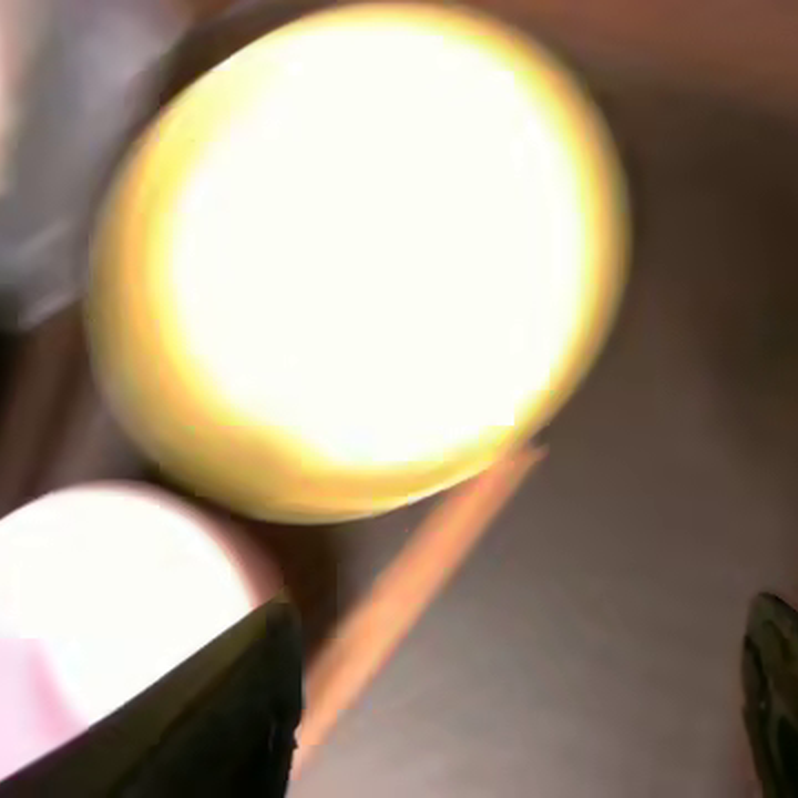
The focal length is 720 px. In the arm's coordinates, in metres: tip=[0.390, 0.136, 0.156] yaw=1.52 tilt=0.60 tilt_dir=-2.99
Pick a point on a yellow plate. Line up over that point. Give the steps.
Yellow plate: pixel (360, 251)
Going straight down, the gripper lands at: (570, 567)
Error right in the image ≈ -0.080 m
Error up in the image ≈ 0.116 m
Image right, in the arm's axes = (cos(yaw), sin(yaw)) = (cos(1.52), sin(1.52)) = (0.051, 0.999)
Image up, in the arm's axes = (-sin(yaw), cos(yaw)) = (-0.999, 0.051)
Move = error right × image right + error up × image up = -0.080 × (0.051, 0.999) + 0.116 × (-0.999, 0.051) = (-0.120, -0.074) m
New position = tip + move = (0.390, 0.136) + (-0.120, -0.074) = (0.270, 0.062) m
Distance to move = √((-0.120)² + (-0.074)²) = 0.141 m
Lined up before moving (within 0.02 m)? 0.141 ≥ 0.02, so no
